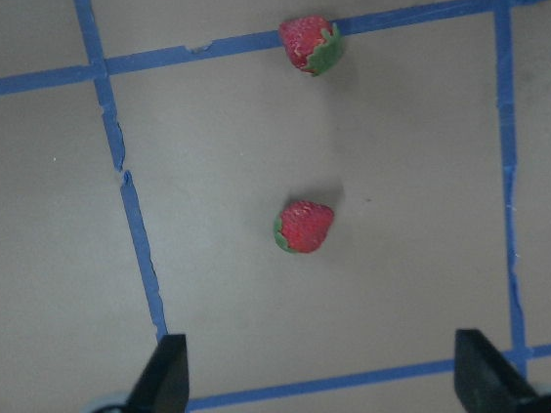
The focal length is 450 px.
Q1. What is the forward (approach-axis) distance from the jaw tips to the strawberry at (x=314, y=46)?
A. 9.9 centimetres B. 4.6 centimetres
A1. A

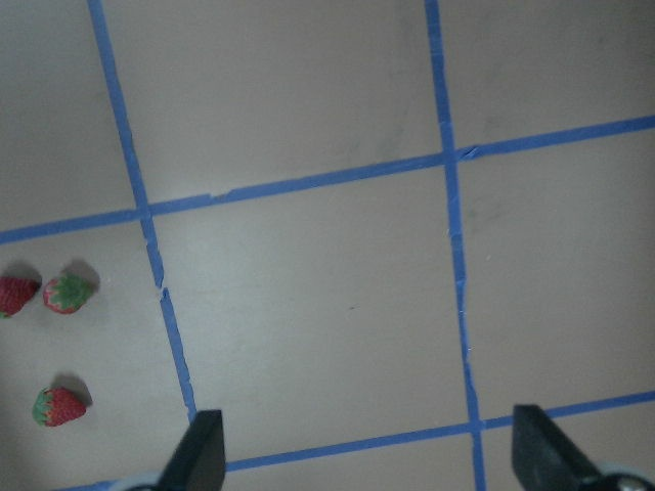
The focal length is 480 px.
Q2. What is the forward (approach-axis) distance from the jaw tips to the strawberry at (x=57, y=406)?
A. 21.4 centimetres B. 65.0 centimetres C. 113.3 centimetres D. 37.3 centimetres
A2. A

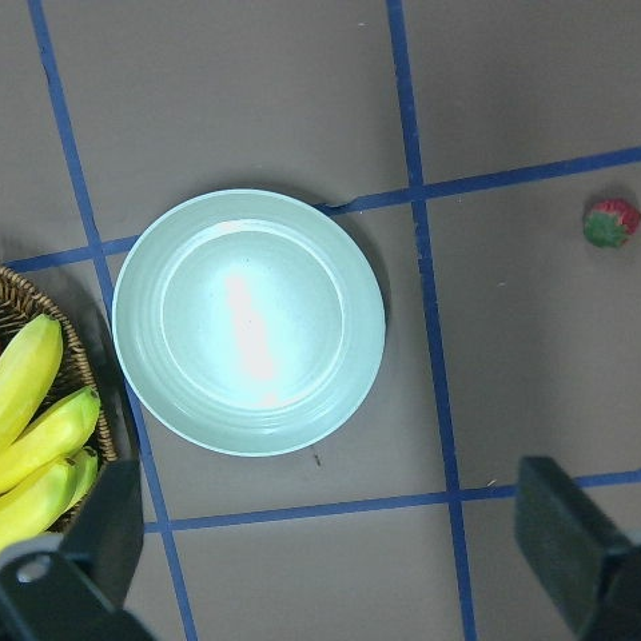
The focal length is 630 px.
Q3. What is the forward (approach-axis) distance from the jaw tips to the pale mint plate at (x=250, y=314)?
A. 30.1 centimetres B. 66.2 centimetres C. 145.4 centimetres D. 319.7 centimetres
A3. A

